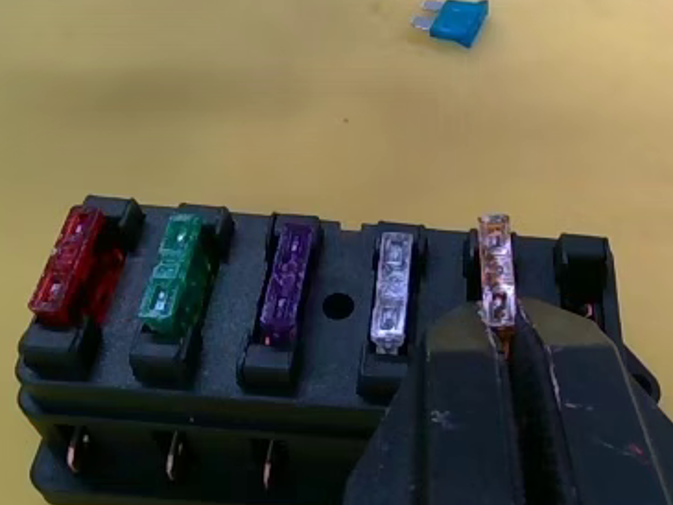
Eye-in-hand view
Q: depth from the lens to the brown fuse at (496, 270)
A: 10.3 centimetres
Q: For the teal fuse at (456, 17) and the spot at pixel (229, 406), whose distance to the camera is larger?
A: The teal fuse at (456, 17)
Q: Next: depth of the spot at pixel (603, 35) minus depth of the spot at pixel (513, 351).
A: 10.6 centimetres
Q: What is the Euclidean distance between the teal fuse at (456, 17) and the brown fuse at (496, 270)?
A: 11.1 centimetres
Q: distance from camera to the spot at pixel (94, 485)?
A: 12.0 centimetres
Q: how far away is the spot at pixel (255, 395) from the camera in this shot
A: 10.8 centimetres
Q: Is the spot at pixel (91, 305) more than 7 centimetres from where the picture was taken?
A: Yes
